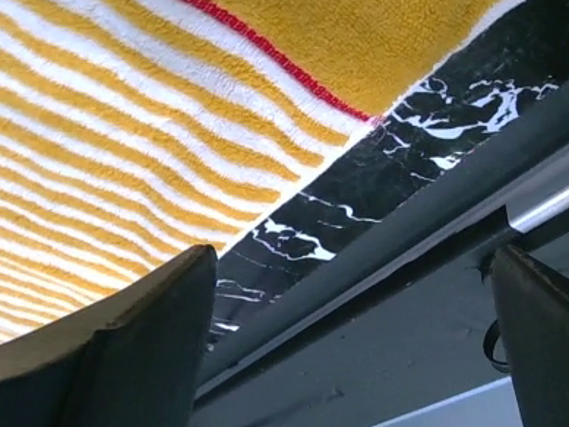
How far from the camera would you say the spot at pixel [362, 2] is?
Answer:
Somewhere near 5.9 in.
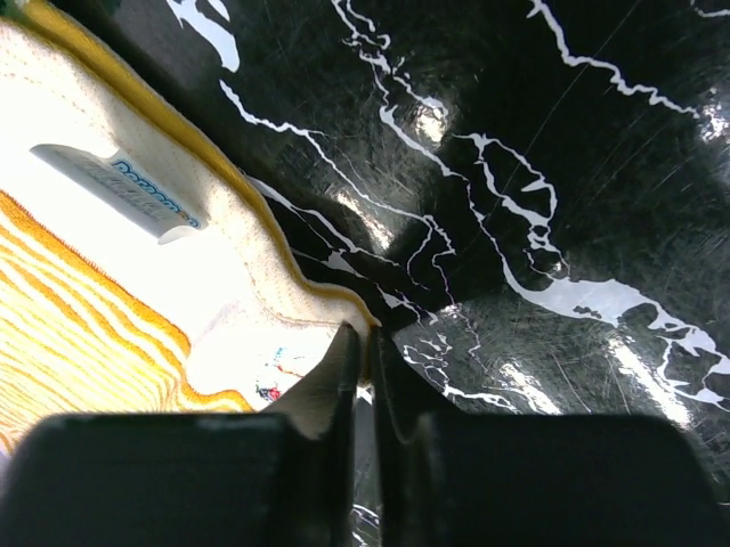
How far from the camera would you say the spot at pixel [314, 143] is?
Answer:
Somewhere near 4.5 in.
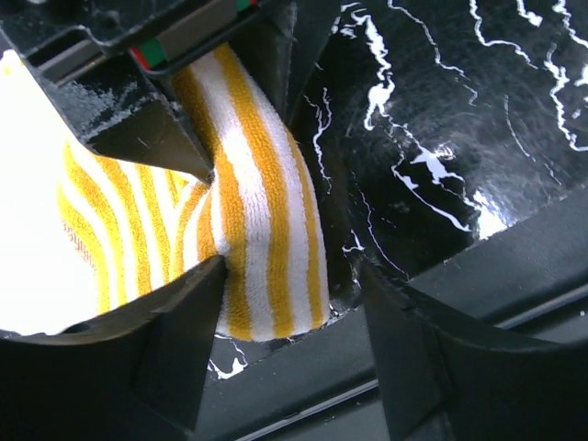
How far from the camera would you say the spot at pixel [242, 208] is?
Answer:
Somewhere near 5.2 in.
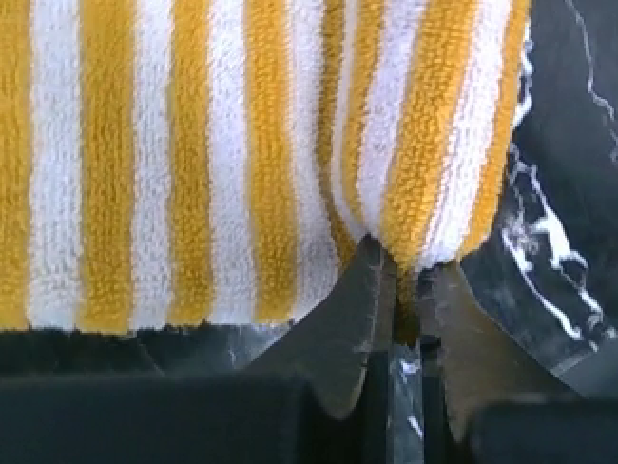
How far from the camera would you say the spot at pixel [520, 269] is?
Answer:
Somewhere near 8.0 in.
